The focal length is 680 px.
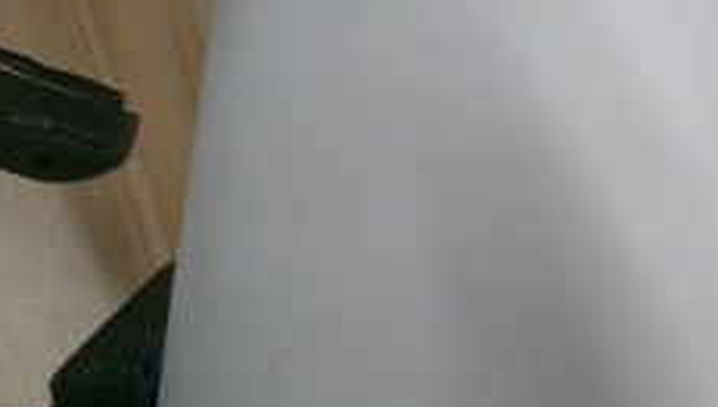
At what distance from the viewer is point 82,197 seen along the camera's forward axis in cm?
18.4

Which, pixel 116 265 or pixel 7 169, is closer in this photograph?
pixel 7 169

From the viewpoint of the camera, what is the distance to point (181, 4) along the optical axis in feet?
0.658

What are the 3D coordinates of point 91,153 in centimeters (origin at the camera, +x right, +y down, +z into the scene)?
(-4.0, -0.7, 10.7)

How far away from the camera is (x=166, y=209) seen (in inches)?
7.15

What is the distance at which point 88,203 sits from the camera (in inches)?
7.23

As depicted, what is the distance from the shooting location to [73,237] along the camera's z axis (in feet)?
0.594

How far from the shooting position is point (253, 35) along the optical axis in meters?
0.064

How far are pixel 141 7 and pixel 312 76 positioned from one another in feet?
0.522

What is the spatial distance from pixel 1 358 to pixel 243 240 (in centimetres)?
14.0

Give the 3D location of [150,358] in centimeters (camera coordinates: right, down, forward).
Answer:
(-2.1, 1.6, 7.1)

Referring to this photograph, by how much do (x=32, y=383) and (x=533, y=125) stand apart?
0.157 m

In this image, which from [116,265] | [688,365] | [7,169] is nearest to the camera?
[688,365]

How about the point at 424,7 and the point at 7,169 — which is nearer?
the point at 424,7

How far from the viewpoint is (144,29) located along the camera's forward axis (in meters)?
0.199

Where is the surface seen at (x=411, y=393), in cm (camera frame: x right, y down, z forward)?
(0.4, 1.5, 5.1)

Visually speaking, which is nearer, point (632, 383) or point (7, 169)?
point (632, 383)

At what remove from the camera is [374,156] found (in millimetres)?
55

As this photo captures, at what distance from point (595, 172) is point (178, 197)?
5.77 inches

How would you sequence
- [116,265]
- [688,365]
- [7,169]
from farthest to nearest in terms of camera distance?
[116,265], [7,169], [688,365]

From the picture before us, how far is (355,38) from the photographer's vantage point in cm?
5.8

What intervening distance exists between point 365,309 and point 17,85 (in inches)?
3.13
